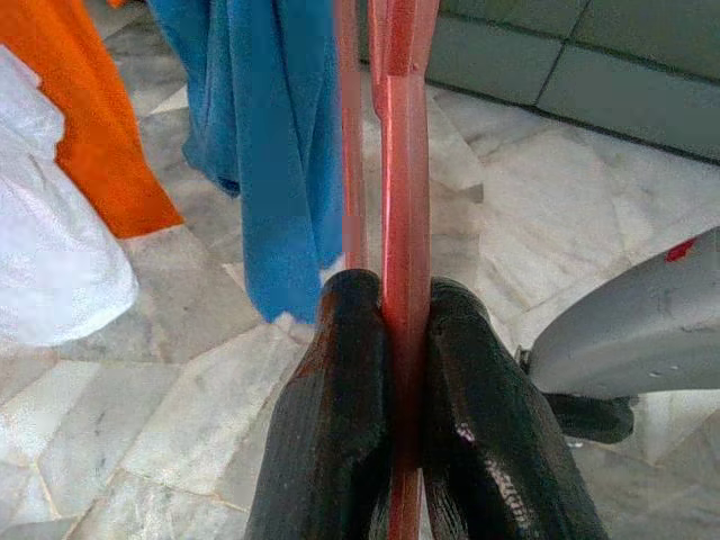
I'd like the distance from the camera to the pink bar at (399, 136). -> 7.9 centimeters
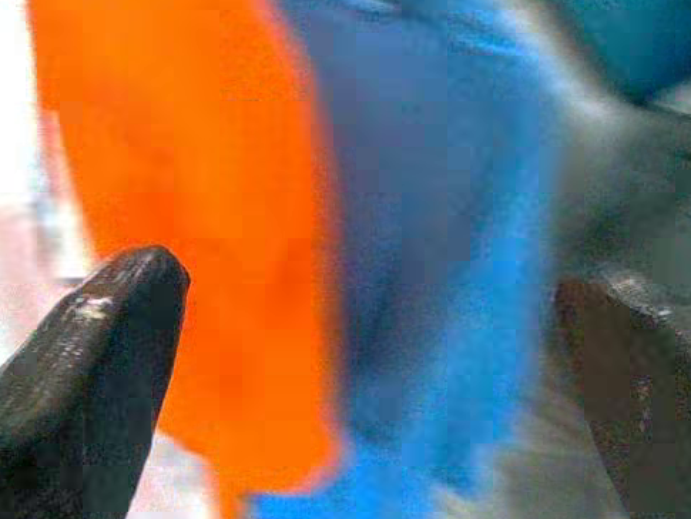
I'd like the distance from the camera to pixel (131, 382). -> 7.6 centimeters
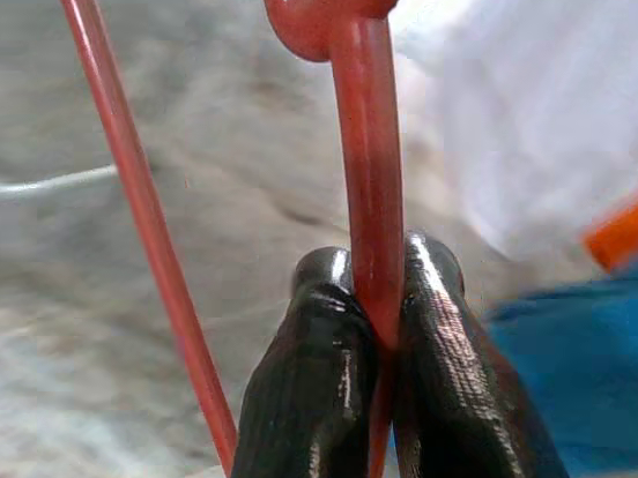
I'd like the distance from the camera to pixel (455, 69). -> 84.2 centimeters
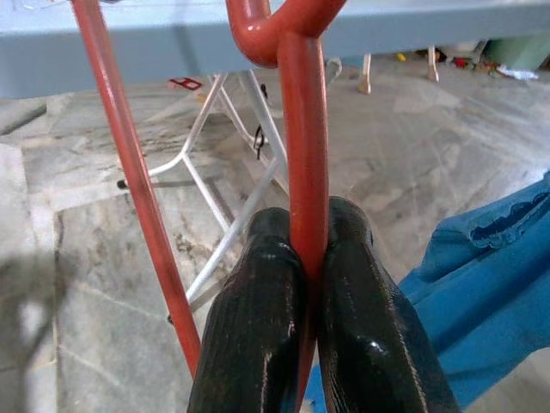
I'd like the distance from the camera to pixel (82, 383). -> 75.4 centimeters
